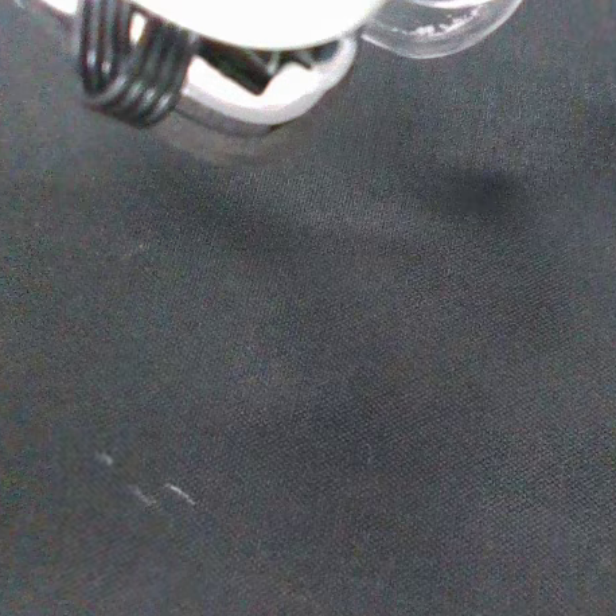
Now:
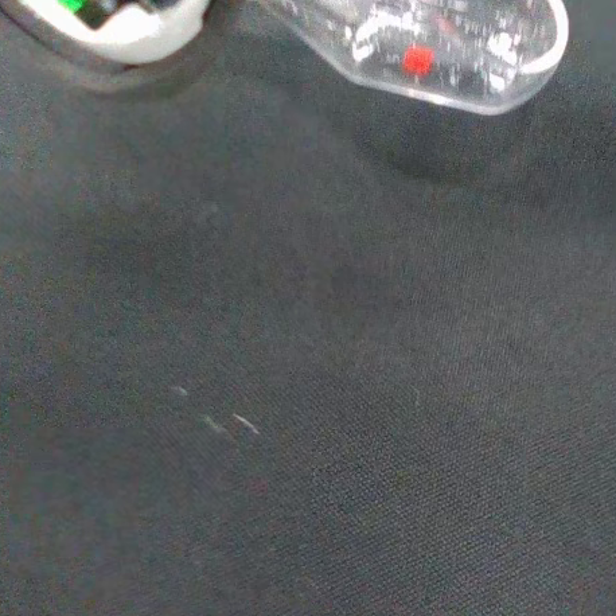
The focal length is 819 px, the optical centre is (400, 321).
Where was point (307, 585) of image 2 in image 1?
out of view
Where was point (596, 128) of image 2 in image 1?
[553, 143]
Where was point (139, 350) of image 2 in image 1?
[57, 413]
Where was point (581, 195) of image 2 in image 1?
[539, 219]
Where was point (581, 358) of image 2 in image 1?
[544, 401]
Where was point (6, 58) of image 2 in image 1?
out of view
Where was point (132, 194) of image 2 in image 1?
[43, 232]
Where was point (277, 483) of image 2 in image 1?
[218, 560]
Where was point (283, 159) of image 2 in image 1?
[213, 186]
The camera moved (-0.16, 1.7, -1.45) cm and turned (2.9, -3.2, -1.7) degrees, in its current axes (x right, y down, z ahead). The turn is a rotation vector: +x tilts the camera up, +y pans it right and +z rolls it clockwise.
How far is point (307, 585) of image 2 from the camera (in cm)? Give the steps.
Match in image 1: out of view, so can't triangulate
Estimated depth ≈ 15.1 cm
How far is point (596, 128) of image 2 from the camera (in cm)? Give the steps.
Match in image 1: (553, 143)
Lens distortion: small
Without the rotation = (553, 143) rotated by (-2.9, 3.2, 1.7) degrees = (604, 189)
Disparity in y = 189 - 128 = 61 px
Pixels from centre = 189 - 321 = -132 px
Depth = (focal length × move down - pixels from centre × move ahead) / disparity = (819 × 1.7 - (-132) × (-1.45)) / 61 = (1392.3 - 191.4) / 61 = 1200.9 / 61 = 19.7 cm
